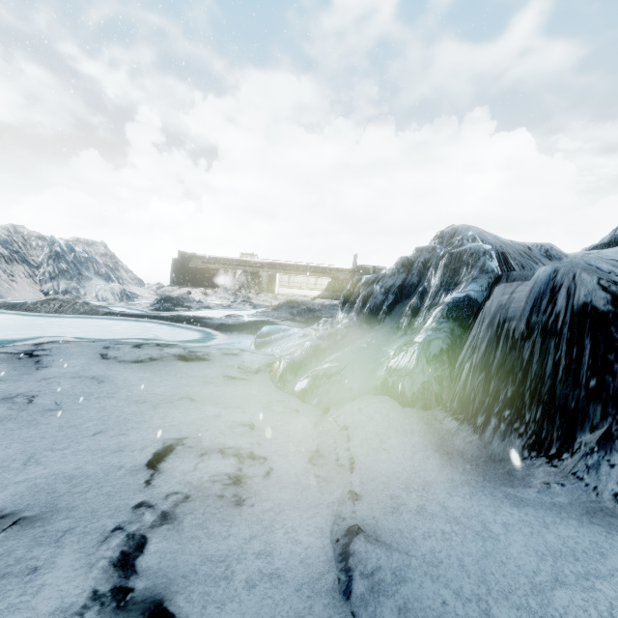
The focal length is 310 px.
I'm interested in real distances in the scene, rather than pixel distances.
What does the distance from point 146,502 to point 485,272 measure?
21.4ft

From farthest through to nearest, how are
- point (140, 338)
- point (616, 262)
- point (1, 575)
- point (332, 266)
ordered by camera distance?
point (332, 266), point (140, 338), point (616, 262), point (1, 575)

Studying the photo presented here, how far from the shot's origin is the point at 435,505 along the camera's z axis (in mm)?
3459

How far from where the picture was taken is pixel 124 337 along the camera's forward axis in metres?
14.1

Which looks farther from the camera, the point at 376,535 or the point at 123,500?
the point at 123,500

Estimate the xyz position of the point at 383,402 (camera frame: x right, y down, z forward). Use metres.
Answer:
(1.42, 1.76, 5.84)

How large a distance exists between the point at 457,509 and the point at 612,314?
9.19 ft

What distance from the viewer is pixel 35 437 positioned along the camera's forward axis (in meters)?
4.79

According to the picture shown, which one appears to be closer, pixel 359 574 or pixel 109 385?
pixel 359 574

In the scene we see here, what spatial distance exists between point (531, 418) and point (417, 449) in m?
1.56

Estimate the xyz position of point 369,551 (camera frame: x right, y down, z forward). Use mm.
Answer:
(574, 2309, 2938)

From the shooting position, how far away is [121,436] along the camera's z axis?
4953mm

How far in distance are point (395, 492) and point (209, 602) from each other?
2.31 meters

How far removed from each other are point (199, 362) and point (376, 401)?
574 cm

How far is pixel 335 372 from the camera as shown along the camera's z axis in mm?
7117

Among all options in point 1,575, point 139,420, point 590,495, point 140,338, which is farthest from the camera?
point 140,338

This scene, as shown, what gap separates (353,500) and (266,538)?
1163 millimetres

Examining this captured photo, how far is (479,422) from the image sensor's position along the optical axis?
4477mm

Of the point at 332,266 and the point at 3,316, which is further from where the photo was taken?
the point at 332,266

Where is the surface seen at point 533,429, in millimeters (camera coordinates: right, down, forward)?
(2788, 1493, 3838)

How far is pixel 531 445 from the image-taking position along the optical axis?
3.79 meters

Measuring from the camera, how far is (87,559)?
2627 millimetres

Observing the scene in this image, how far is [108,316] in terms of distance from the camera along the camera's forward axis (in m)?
18.1
